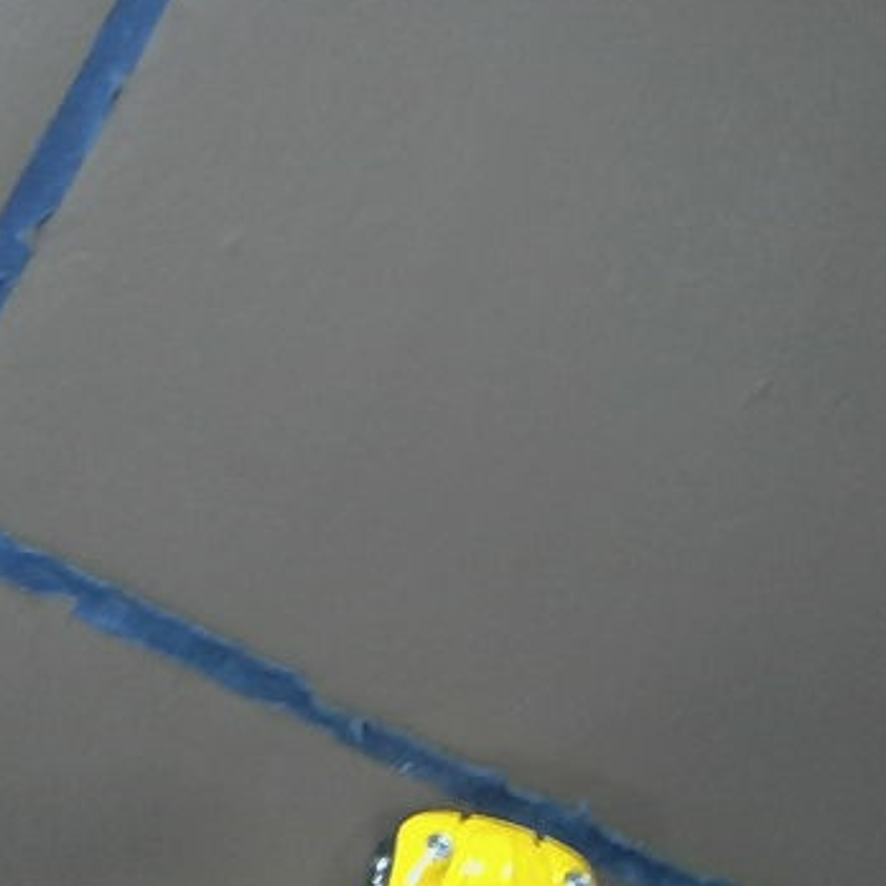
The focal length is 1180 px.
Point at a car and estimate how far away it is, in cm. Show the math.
Position in the image: (457, 874)
Edges: (370, 874), (591, 874)
Apparent size = 591 − 370 = 221 px
True size ≈ 4.7 cm
Distance = focal length × true size ÷ apparent size = 1180 × 4.7 ÷ 221 = 25.1 cm
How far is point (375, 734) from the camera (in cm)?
25.8
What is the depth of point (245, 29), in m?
0.26
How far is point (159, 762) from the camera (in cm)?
25.1
